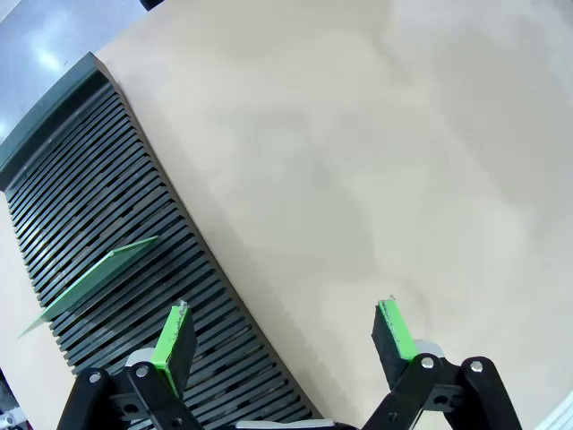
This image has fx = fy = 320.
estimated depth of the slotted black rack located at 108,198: 24.2cm
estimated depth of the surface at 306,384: 23.0cm
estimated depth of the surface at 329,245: 24.3cm
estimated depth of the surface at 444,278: 23.1cm
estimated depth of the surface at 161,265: 23.2cm
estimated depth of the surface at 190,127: 26.6cm
